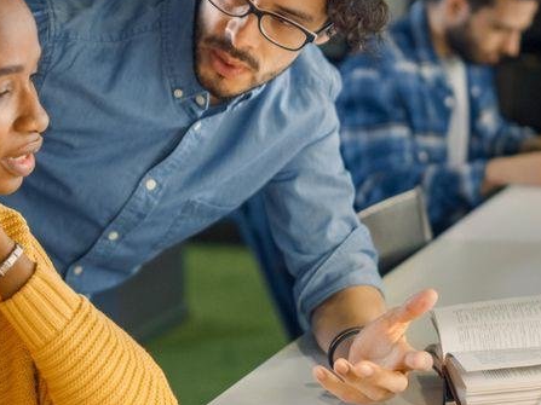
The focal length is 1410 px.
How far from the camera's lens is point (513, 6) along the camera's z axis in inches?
121

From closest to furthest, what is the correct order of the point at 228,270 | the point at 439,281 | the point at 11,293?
1. the point at 11,293
2. the point at 439,281
3. the point at 228,270

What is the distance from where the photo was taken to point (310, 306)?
6.45ft

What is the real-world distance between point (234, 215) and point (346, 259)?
1.10 ft

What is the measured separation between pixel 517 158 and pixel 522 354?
4.79 ft

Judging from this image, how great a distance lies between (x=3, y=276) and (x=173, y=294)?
2.80 m

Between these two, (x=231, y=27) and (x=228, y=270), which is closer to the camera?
(x=231, y=27)

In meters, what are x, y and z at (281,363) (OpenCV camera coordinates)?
(0.01, 0.22, 1.91)

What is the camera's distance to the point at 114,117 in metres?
1.90

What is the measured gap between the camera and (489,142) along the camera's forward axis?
10.7ft

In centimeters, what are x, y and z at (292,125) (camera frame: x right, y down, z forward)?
(3, -11, 195)

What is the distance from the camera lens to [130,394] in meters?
1.52

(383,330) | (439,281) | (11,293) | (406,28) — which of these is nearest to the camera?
(11,293)

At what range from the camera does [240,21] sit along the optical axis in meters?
1.78

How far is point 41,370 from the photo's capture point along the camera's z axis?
4.84 feet

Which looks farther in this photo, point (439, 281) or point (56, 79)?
point (439, 281)

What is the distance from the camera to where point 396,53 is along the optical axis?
302cm

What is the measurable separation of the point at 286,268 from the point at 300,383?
0.39 m

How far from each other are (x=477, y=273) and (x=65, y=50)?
0.87m

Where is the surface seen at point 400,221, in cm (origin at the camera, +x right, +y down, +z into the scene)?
(22, 3, 241)

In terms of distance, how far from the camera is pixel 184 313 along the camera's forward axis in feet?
14.0

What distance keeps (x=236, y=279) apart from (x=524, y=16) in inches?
74.1

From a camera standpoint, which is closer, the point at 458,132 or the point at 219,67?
the point at 219,67
